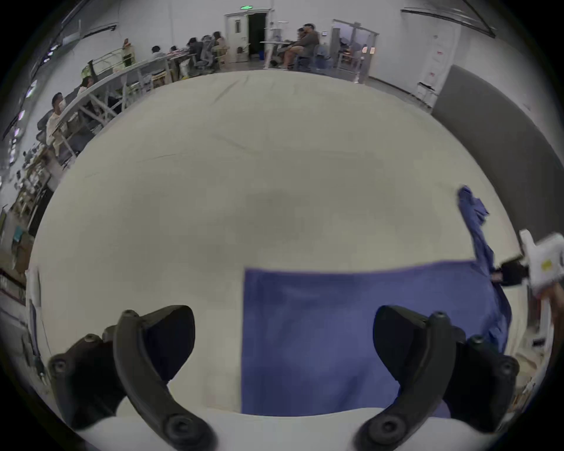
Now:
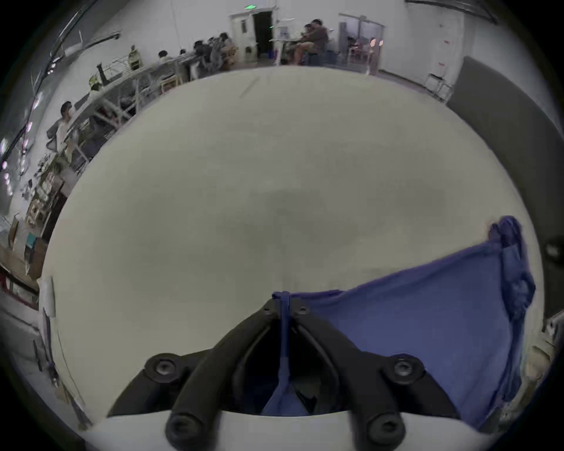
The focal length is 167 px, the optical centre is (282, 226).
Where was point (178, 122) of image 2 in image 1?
[162, 120]
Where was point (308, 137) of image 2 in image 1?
[277, 141]
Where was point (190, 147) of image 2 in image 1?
[167, 147]
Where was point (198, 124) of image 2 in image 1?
[179, 124]
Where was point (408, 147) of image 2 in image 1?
[383, 154]
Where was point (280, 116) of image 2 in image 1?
[256, 120]
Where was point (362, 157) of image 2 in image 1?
[329, 163]
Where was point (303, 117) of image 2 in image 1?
[278, 121]
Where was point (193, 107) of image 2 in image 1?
[179, 106]
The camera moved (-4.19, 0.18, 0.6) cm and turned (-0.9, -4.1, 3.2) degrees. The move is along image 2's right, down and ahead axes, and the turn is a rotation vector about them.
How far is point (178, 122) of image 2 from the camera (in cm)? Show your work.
Match in image 1: (162, 120)
Lens distortion: too large to triangulate
Estimated depth: about 34.3 cm
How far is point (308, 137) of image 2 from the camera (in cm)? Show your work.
Match in image 1: (277, 141)
Lens distortion: too large to triangulate
Estimated depth: about 25.5 cm
